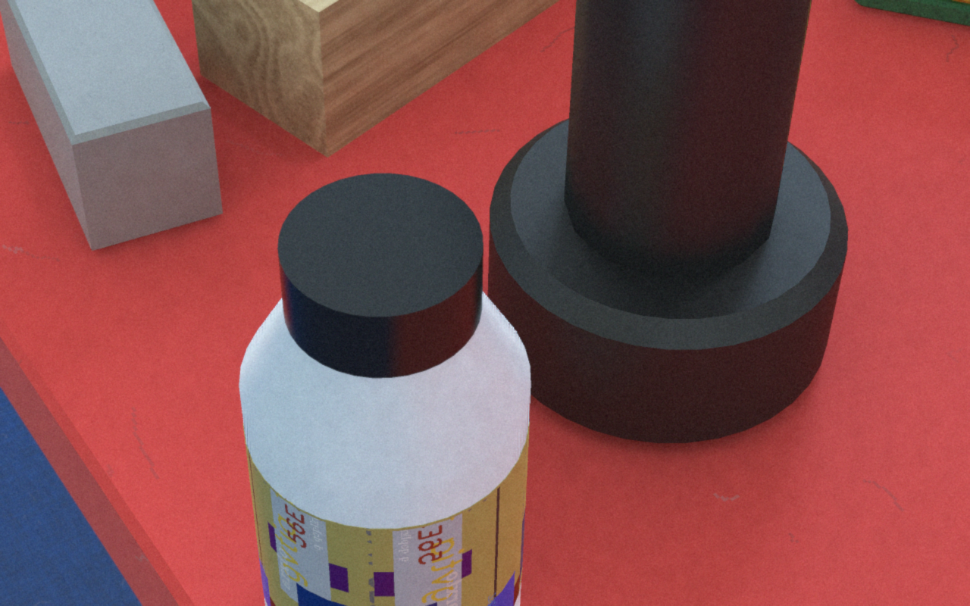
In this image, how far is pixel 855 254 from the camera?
41.0cm

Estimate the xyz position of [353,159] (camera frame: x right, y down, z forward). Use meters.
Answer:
(-0.030, -0.033, 0.429)

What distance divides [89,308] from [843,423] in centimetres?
15.7

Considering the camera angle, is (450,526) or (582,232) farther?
(582,232)

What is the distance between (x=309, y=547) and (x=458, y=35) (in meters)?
0.18

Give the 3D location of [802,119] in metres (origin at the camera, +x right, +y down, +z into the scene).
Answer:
(0.074, -0.043, 0.442)

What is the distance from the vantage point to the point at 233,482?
0.36m

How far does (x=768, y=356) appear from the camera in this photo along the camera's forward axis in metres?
0.36

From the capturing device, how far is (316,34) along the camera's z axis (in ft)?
1.33

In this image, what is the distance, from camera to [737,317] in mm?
349

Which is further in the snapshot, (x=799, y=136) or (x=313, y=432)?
(x=799, y=136)

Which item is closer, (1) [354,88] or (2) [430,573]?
(2) [430,573]

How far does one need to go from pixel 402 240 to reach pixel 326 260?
0.01m

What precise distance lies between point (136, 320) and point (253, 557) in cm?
6.7

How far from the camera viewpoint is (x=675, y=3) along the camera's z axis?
0.31 metres

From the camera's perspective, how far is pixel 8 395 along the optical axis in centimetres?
41.3

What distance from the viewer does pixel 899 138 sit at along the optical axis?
0.44 m
